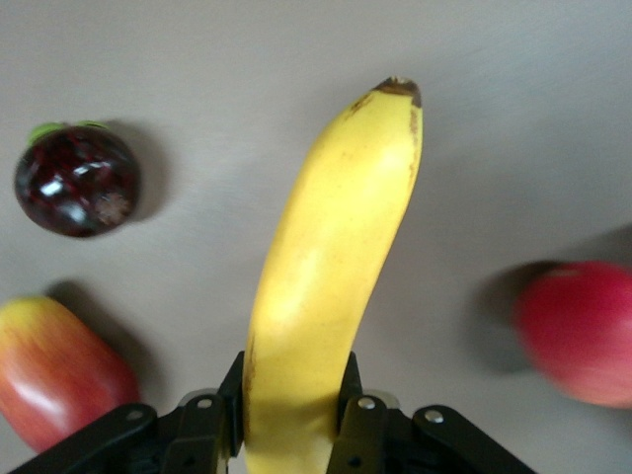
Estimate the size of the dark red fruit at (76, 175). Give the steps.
Physical span ≈ 5.8 cm
Edge pixels: (76, 124), (76, 237)
Span in the image = 237 - 124 = 113 px
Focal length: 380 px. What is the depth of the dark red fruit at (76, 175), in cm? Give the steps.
Depth = focal length * physical span / span in the image = 380 * 5.8 / 113 = 19.5 cm
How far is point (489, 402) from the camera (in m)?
0.276
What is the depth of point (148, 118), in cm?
22.9
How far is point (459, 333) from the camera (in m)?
0.262
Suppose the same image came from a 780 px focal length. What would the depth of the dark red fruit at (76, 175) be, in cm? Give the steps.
Depth = focal length * physical span / span in the image = 780 * 5.8 / 113 = 40.0 cm
